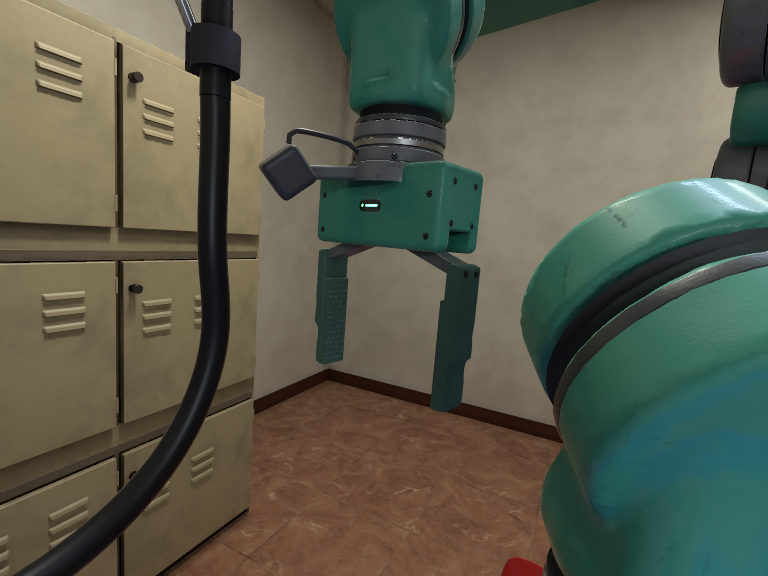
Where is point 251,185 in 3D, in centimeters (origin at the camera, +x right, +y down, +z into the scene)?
(-45.3, -35.0, 139.2)

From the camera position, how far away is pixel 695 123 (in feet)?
6.539

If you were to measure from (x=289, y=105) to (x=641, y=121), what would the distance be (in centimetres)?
191.1

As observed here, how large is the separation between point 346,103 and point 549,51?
1.328 meters

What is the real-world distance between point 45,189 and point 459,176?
1.013m

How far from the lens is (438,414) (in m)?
2.645

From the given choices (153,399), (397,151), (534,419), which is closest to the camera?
(397,151)

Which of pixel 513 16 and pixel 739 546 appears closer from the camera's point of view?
pixel 739 546

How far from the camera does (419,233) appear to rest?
24.2 cm

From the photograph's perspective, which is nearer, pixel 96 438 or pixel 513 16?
pixel 513 16

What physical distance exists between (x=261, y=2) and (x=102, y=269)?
5.955ft

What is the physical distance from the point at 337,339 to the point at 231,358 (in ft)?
3.925

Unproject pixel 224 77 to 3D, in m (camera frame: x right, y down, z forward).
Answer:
(-0.102, -0.135, 0.261)

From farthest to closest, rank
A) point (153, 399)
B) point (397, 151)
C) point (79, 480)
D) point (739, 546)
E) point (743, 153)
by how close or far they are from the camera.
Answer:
point (153, 399) > point (79, 480) > point (743, 153) > point (397, 151) > point (739, 546)

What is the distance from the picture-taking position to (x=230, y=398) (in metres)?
1.452

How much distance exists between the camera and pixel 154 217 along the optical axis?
1101mm

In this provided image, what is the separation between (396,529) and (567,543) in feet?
5.548

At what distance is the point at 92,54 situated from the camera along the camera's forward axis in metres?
0.924

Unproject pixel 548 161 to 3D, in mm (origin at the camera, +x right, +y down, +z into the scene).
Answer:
(930, -716, 2304)

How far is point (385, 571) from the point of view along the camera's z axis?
1371mm

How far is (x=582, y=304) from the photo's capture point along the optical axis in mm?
106

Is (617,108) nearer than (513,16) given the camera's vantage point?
No

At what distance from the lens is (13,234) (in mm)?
853
